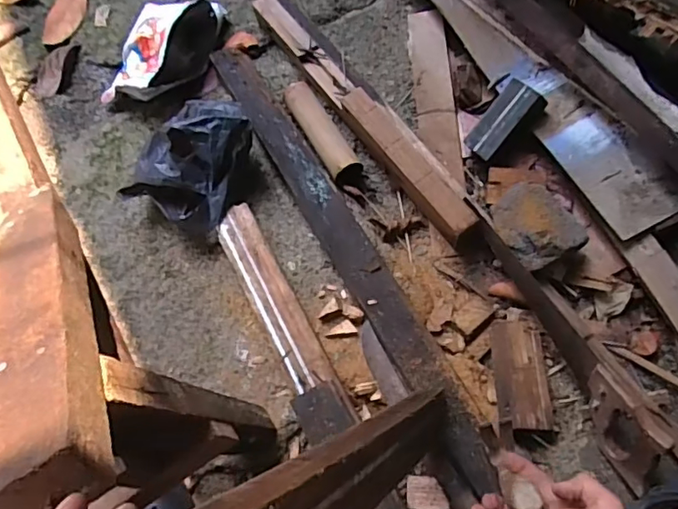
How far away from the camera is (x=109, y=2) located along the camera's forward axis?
107.0cm

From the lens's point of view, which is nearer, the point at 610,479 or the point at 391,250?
the point at 610,479

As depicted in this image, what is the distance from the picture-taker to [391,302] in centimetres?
74.1

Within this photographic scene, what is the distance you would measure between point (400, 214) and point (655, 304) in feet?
1.22

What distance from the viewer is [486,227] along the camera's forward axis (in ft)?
2.51

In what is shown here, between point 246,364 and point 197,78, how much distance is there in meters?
0.51

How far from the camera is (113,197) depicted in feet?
2.98

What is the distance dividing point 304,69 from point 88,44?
0.43m

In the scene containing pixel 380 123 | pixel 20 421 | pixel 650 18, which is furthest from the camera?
pixel 380 123

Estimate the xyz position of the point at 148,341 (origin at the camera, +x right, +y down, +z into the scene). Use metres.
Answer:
(-0.275, 0.126, 0.814)

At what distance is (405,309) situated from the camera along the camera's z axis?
734 mm

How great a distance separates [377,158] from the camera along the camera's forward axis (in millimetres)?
864

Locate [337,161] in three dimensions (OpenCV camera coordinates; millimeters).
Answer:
(-1, -141, 844)

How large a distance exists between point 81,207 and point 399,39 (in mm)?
593

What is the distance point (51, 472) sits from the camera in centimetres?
25.4

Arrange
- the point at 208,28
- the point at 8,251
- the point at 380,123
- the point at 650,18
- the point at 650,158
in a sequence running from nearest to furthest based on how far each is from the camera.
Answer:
the point at 8,251, the point at 650,18, the point at 650,158, the point at 380,123, the point at 208,28

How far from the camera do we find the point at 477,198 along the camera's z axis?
0.81 m

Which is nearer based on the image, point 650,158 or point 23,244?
point 23,244

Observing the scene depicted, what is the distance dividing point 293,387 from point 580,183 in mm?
475

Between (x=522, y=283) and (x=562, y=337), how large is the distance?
3.35 inches

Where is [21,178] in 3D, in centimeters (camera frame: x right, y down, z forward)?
(-31.5, -7.6, 56.7)

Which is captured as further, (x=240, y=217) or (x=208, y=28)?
(x=208, y=28)

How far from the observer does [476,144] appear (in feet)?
2.62
